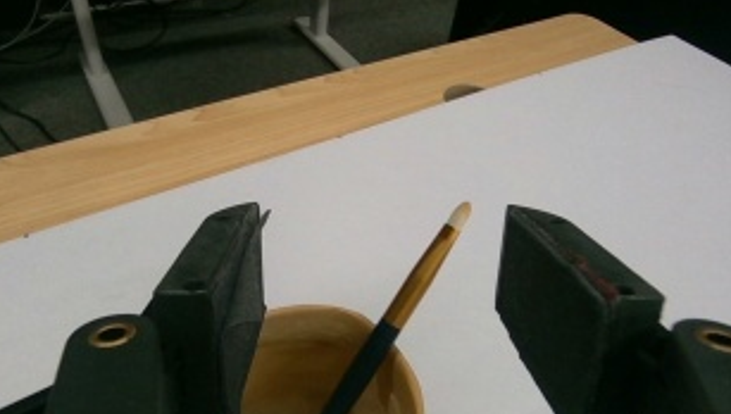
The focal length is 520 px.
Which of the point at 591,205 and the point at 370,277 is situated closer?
the point at 370,277

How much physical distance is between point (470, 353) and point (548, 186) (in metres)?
0.147

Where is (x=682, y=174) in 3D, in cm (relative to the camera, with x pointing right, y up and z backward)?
(22.4, 2.3, -38.1)

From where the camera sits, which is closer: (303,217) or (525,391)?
(525,391)

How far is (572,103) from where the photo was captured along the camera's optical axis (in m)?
0.429

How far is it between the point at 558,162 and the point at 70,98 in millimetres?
1497

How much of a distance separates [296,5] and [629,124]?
1799 millimetres

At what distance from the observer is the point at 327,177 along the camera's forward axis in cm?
33.1

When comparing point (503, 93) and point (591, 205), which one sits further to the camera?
point (503, 93)

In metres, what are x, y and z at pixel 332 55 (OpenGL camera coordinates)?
(-0.114, 0.504, -1.729)

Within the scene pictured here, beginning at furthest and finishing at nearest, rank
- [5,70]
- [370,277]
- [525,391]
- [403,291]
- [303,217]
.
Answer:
1. [5,70]
2. [303,217]
3. [370,277]
4. [525,391]
5. [403,291]

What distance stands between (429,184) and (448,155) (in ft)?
0.115

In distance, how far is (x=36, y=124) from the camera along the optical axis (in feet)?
4.427

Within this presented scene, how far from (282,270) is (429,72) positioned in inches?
10.81

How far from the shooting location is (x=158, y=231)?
281mm

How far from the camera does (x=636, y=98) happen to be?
44.6cm

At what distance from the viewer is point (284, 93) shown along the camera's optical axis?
1.394ft

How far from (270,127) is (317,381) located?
0.246 meters

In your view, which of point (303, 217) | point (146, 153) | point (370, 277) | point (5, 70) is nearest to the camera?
point (370, 277)

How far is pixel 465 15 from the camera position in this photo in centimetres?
145.1

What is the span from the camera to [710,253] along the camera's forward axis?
32.8 centimetres

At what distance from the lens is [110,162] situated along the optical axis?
0.342 metres

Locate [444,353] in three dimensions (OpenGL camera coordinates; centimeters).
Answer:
(3.8, -7.2, -25.3)
